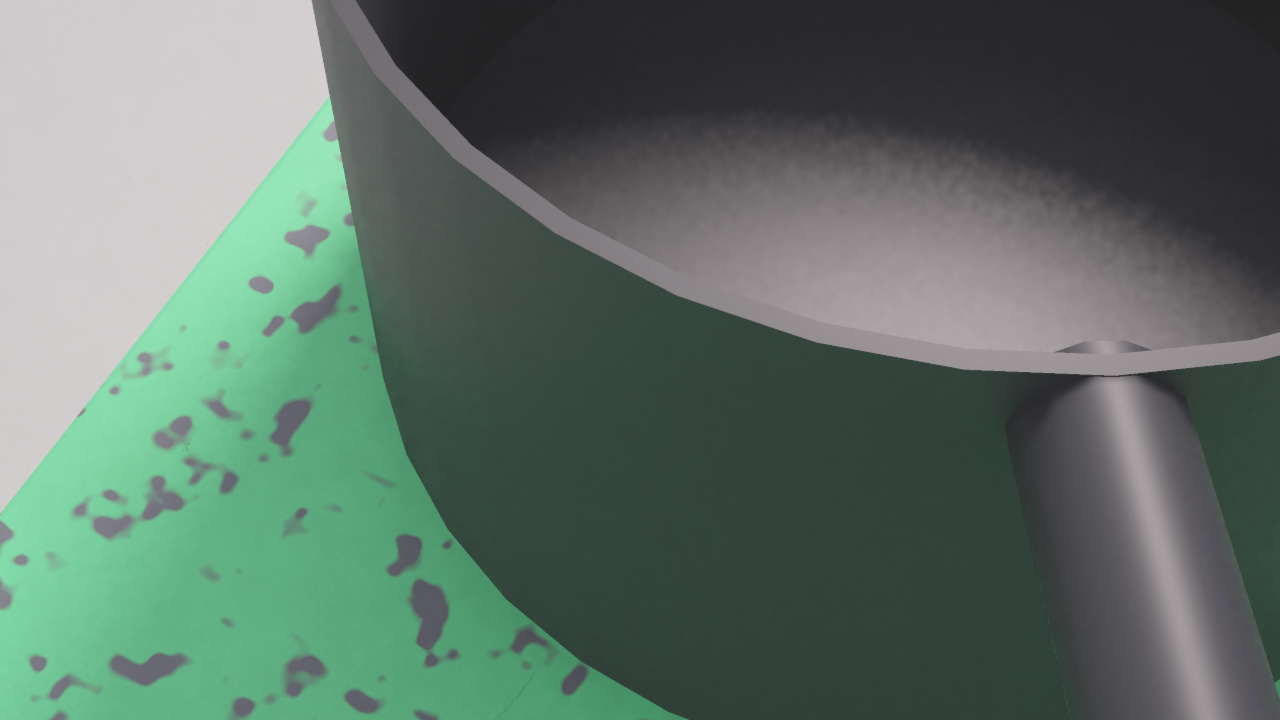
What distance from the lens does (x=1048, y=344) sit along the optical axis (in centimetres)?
40.2

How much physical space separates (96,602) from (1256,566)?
7.31 inches

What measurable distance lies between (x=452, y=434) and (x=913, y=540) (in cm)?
8.4

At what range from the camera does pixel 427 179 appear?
11.55 inches

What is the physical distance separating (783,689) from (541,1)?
16.3 cm

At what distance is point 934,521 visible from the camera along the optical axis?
0.959 feet

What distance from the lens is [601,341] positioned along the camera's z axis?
0.29m

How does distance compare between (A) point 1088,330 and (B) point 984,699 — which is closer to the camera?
(B) point 984,699

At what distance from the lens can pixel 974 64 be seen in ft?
1.45

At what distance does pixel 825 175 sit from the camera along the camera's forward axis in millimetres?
424

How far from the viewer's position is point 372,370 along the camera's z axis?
15.83 inches

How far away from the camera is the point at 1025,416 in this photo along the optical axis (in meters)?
0.27

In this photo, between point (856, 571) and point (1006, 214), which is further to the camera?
point (1006, 214)

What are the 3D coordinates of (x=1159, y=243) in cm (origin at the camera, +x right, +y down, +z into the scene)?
(9.5, -2.1, 41.5)

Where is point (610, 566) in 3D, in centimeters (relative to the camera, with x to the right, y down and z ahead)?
(-0.4, 3.1, 33.6)

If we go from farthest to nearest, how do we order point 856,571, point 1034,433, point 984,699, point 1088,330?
point 1088,330 → point 984,699 → point 856,571 → point 1034,433

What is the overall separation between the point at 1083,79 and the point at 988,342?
0.07 meters

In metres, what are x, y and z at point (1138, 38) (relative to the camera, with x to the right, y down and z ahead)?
(0.098, -0.063, 0.445)

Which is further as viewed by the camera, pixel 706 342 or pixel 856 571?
pixel 856 571

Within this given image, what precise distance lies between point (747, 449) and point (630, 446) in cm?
2.0

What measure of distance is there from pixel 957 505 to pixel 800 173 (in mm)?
146

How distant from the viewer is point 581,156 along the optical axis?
1.397 ft

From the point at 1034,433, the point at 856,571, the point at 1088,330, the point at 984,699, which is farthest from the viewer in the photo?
the point at 1088,330
